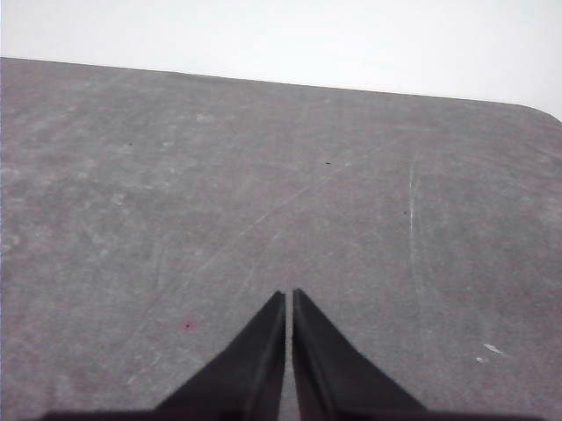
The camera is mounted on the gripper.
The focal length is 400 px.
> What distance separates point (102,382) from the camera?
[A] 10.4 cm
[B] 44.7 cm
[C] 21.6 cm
[C]
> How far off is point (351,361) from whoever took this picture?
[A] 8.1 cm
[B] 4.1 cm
[A]
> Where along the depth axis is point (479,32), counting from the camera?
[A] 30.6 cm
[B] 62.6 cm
[B]
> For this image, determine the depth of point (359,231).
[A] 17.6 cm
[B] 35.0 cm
[B]
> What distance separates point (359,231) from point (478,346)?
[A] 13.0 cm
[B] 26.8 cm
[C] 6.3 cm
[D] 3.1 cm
[A]
